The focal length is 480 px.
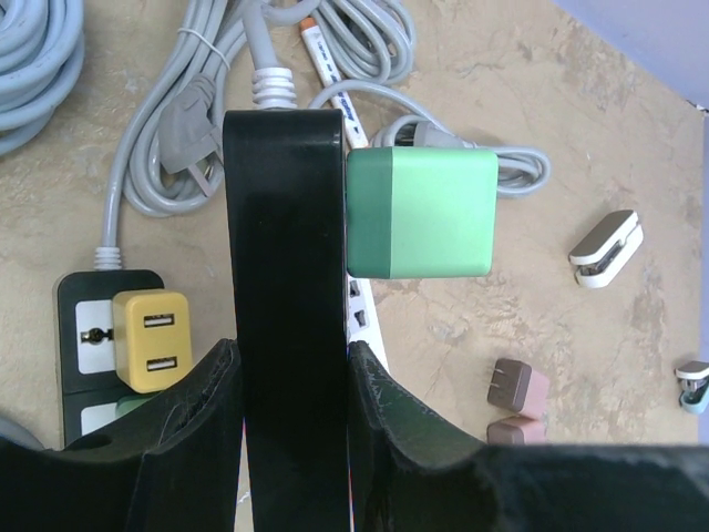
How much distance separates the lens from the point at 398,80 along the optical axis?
13.78 inches

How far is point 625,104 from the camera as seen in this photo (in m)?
0.577

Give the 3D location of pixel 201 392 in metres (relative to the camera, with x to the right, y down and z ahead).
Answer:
(-0.032, 0.026, 0.095)

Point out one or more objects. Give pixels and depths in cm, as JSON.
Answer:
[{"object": "yellow plug", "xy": [150, 340], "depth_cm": 18.8}, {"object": "green plug", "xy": [421, 213], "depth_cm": 14.5}, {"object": "black power strip", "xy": [284, 222], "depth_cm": 12.2}]

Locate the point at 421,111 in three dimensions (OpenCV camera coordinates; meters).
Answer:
(0.050, -0.116, 0.364)

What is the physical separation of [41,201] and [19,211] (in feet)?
0.037

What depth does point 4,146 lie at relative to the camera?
0.684 ft

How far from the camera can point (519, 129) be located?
0.458 metres

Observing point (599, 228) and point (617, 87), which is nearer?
point (599, 228)

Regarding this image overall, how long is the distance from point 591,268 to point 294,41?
1.173ft

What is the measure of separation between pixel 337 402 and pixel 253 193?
0.207ft

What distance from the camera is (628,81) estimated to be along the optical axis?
1.917ft

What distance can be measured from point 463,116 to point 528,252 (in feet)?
0.464

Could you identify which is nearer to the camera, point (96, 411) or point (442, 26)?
point (96, 411)

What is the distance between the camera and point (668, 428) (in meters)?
0.603

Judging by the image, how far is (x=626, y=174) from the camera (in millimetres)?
571

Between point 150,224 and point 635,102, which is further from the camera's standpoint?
point 635,102

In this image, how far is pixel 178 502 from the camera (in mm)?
71
